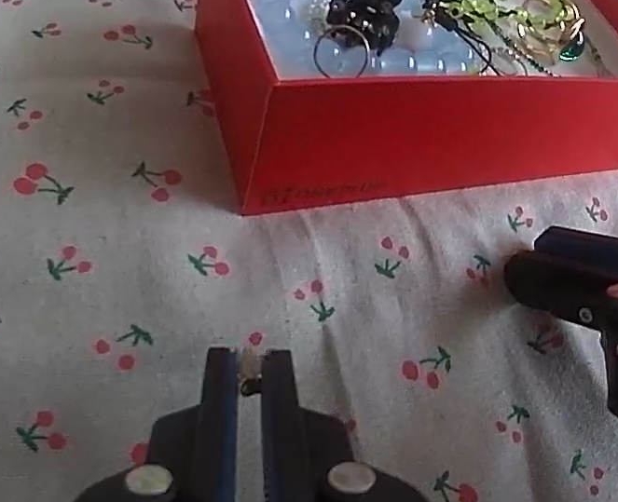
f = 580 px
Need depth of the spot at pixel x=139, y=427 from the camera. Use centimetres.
13.5 cm
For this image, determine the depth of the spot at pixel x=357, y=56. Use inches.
6.4 in
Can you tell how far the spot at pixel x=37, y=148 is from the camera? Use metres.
0.164 m
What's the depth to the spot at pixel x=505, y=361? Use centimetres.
17.1 cm
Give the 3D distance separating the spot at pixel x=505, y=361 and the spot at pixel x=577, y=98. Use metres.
0.089 m
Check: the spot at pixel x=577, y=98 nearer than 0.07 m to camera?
nope
